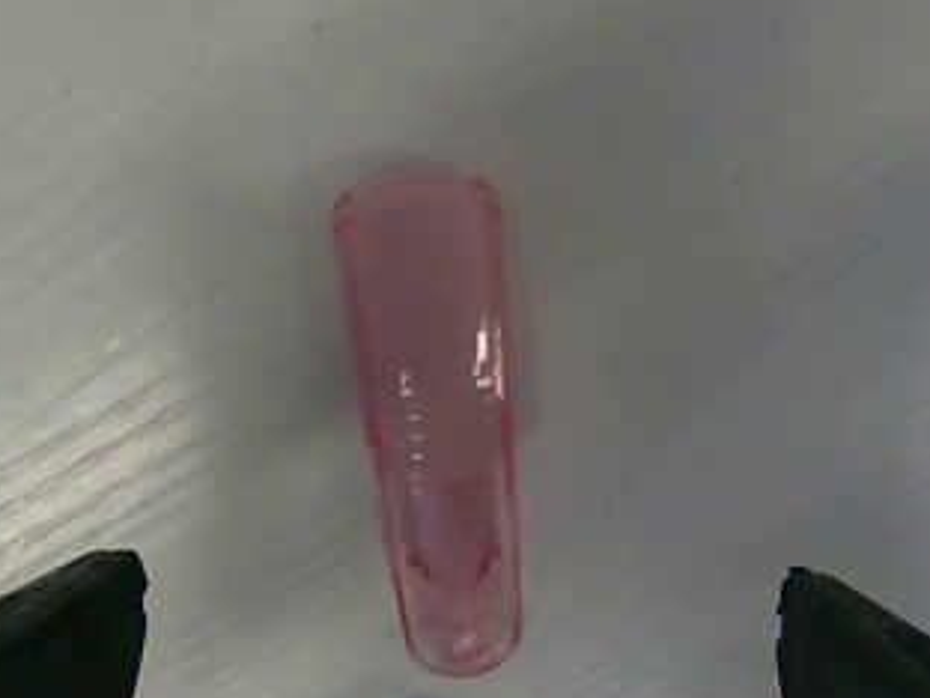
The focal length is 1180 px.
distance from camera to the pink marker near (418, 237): 18 cm
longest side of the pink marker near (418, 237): 9 cm
